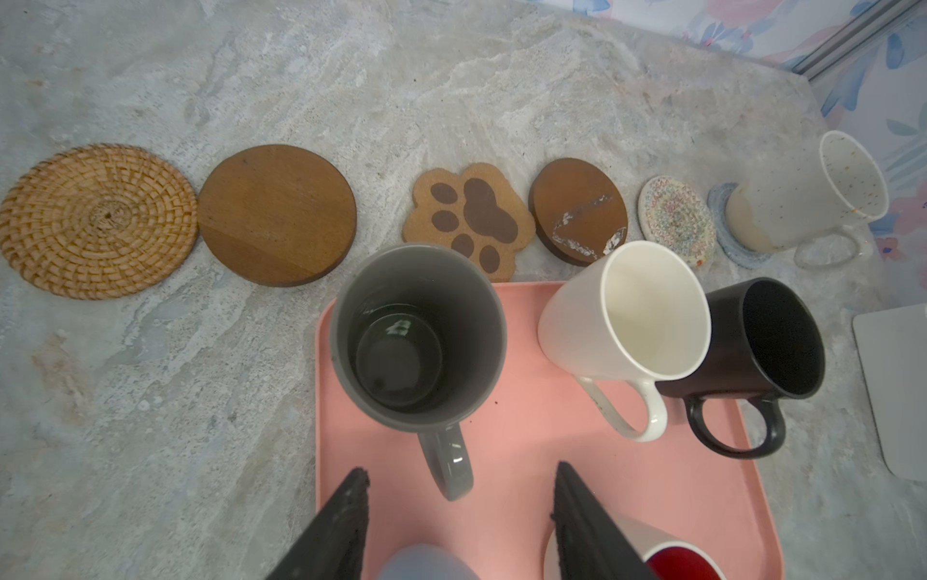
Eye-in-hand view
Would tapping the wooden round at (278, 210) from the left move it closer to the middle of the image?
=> yes
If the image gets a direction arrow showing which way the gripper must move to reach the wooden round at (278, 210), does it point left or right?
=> left
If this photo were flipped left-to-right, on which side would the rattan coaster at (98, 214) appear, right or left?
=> right
